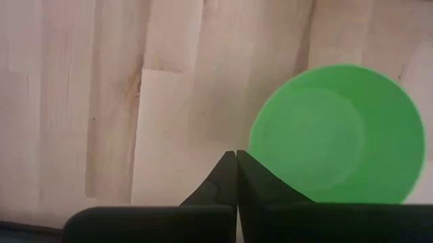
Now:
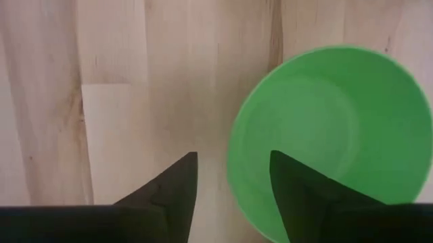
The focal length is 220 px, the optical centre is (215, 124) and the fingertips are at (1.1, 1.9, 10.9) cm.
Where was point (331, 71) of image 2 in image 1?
[345, 86]
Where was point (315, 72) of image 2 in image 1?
[331, 85]
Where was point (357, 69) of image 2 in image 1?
[366, 87]
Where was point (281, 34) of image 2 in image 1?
[307, 51]
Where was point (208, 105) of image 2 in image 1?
[238, 100]
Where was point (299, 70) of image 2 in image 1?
[318, 81]
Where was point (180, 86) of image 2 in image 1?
[219, 81]
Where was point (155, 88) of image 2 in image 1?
[198, 81]
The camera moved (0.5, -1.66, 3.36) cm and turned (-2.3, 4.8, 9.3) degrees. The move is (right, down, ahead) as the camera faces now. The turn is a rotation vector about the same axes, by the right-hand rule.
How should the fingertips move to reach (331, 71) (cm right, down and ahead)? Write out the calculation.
Same point in image 1: (345, 86)
Lens distortion: small
Without the rotation = (345, 86) rotated by (2.3, -4.8, -9.3) degrees = (314, 60)
Parallax in x = 314 - 331 = -17 px
Pixels from centre = 314 - 215 = 99 px
Depth = (focal length * move right - pixels from centre * move ahead) / parallax = (220 * 0.5 - 99 * 3.36) / (-17) = (110 - 332.64) / (-17) = -222.64 / (-17) = 13.1 cm
Right of the camera = (x - centre x) * depth / focal length = (331 - 215) * 13.1 / 220 = 6.9 cm
Down from the camera = (y - centre y) * depth / focal length = (71 - 124) * 13.1 / 220 = -3.2 cm
From the fingertips = (right, down, depth) - fingertips = (6.9, -3.2, 13.1) - (1.1, 1.9, 10.9) = (5.8, -5.1, 2.2) cm
Is that point where the fingertips would close? no
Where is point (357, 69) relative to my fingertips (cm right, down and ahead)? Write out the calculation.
Same point in image 1: (366, 87)
Lens distortion: small
Without the rotation = (366, 87) rotated by (2.3, -4.8, -9.3) degrees = (333, 58)
Parallax in x = 333 - 357 = -24 px
Pixels from centre = 333 - 215 = 118 px
Depth = (focal length * move right - pixels from centre * move ahead) / parallax = (220 * 0.5 - 118 * 3.36) / (-24) = (110 - 396.48) / (-24) = -286.48 / (-24) = 11.9 cm
Right of the camera = (x - centre x) * depth / focal length = (357 - 215) * 11.9 / 220 = 7.7 cm
Down from the camera = (y - centre y) * depth / focal length = (69 - 124) * 11.9 / 220 = -3.0 cm
From the fingertips = (right, down, depth) - fingertips = (7.7, -3.0, 11.9) - (1.1, 1.9, 10.9) = (6.6, -4.9, 1.0) cm
Is that point where the fingertips would close? no
